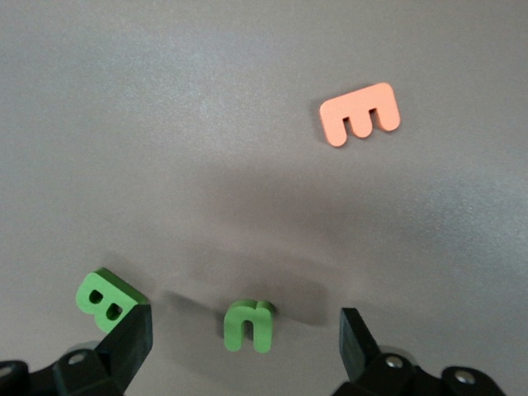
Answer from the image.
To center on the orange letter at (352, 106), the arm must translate right.
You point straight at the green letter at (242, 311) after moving 0.1 centimetres to the left and 0.9 centimetres up.
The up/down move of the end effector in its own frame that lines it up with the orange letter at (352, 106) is 10.5 centimetres up.
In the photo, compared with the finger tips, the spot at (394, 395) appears lower.
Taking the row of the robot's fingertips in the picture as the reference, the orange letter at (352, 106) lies above it.
